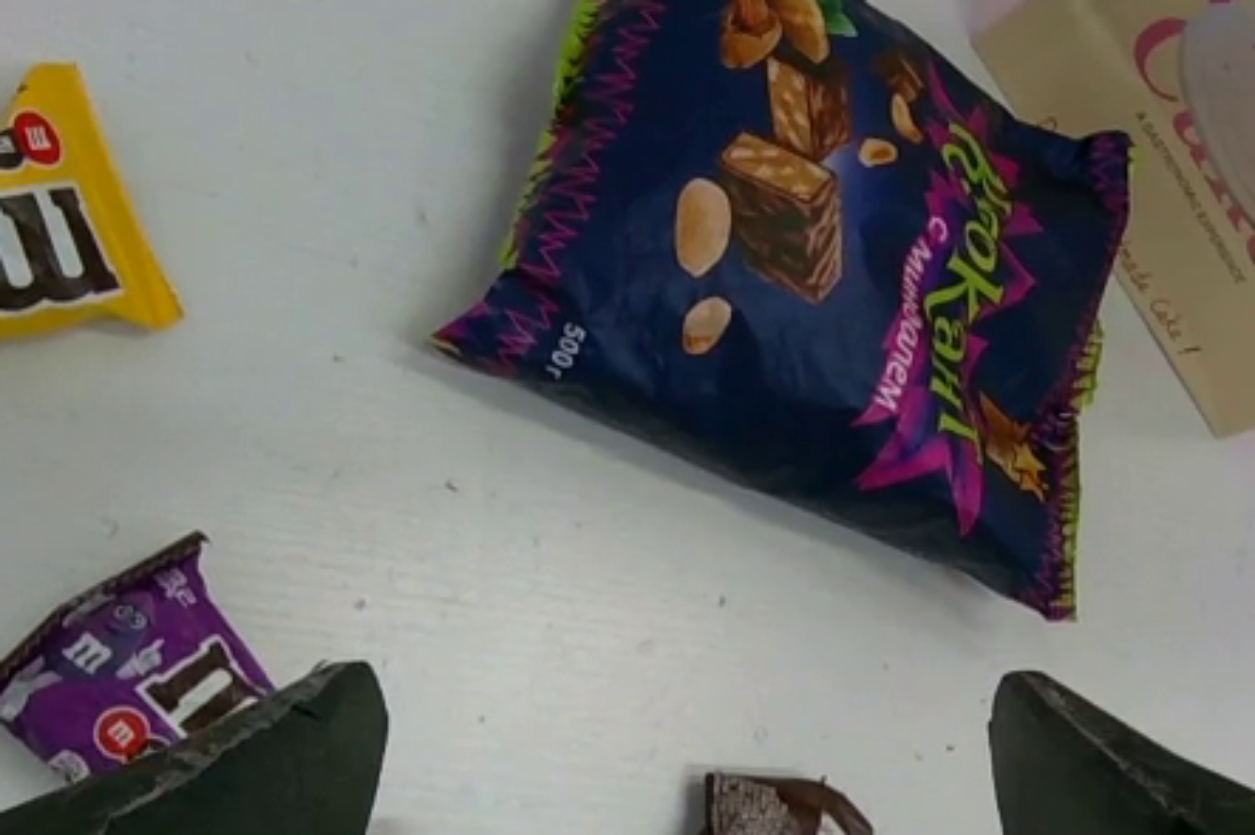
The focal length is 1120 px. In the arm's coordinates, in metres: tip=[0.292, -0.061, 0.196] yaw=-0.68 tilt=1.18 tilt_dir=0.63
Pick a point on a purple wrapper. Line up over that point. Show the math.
Purple wrapper: pixel (134, 663)
Going straight down, the gripper lands at: (354, 751)
Gap right in the picture: about -0.057 m
Gap up in the picture: about 0.017 m
Picture right, in the arm's axes = (cos(yaw), sin(yaw)) = (cos(-0.68), sin(-0.68)) = (0.778, -0.629)
Picture up, in the arm's axes = (-sin(yaw), cos(yaw)) = (0.629, 0.778)
Move = gap right * picture right + gap up * picture up = -0.057 * (0.778, -0.629) + 0.017 * (0.629, 0.778) = (-0.034, 0.049) m
New position = tip + move = (0.292, -0.061) + (-0.034, 0.049) = (0.258, -0.012) m
Distance to move = sqrt((-0.034)^2 + 0.049^2) = 0.060 m
Already lined up (within 0.02 m)? 0.060 >= 0.02, so no
